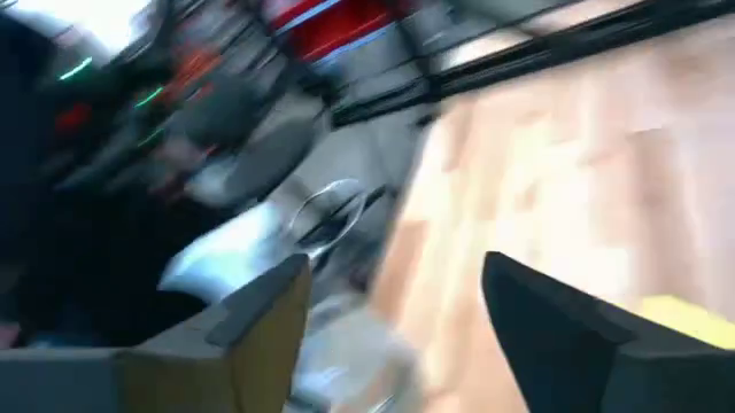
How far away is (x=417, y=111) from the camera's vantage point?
28.60 inches

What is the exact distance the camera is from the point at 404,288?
45.5cm

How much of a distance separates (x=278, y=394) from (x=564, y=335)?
0.193ft

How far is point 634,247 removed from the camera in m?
0.34

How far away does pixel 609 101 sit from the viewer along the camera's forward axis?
477mm

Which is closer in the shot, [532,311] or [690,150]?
[532,311]

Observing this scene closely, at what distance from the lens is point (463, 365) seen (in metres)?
0.35

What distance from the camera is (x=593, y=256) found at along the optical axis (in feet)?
1.17

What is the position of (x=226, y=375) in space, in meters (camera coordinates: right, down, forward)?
(-0.021, 0.025, 0.055)

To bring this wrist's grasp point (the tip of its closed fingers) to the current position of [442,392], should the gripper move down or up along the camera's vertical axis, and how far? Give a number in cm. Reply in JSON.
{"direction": "down", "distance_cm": 15.5}

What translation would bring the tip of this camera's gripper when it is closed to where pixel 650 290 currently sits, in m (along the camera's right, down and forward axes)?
(0.228, 0.051, 0.202)

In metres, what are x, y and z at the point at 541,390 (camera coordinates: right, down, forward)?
(0.037, 0.039, 0.078)

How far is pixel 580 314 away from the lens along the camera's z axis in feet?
0.22

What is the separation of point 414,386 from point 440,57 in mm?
559

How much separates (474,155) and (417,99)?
224 mm

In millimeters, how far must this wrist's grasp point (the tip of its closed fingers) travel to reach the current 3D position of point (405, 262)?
381

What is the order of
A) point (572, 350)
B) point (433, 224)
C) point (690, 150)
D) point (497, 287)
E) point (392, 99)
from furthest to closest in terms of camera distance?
point (392, 99) > point (433, 224) > point (690, 150) > point (497, 287) > point (572, 350)

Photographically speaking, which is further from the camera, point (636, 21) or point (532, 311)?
point (636, 21)

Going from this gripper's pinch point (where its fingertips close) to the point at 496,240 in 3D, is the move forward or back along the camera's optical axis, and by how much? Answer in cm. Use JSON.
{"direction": "forward", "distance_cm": 32.1}

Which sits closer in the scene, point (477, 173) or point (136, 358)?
point (136, 358)

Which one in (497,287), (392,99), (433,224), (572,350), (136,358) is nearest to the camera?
(136,358)

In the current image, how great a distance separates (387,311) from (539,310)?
0.38 meters

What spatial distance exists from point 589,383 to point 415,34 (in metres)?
0.67

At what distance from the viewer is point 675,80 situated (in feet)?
1.45

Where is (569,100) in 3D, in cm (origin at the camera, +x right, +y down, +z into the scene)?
(28.1, -15.0, 51.6)

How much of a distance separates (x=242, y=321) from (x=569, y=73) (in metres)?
0.63

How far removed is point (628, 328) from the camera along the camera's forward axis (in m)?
0.06
